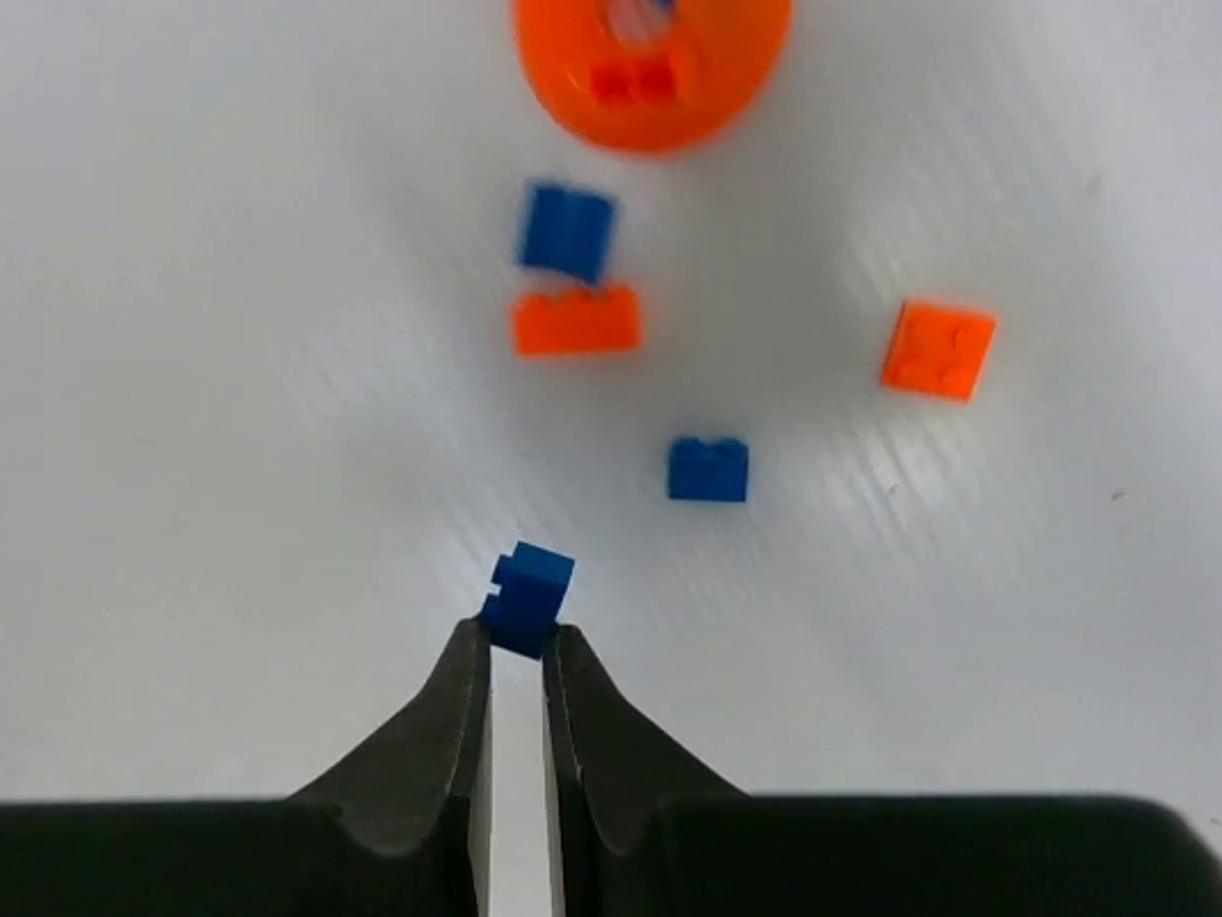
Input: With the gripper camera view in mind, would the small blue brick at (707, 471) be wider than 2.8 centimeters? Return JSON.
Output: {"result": false}
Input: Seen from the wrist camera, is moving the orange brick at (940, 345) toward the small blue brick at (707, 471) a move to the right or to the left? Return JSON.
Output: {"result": "left"}
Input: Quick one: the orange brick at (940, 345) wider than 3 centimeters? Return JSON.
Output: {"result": false}
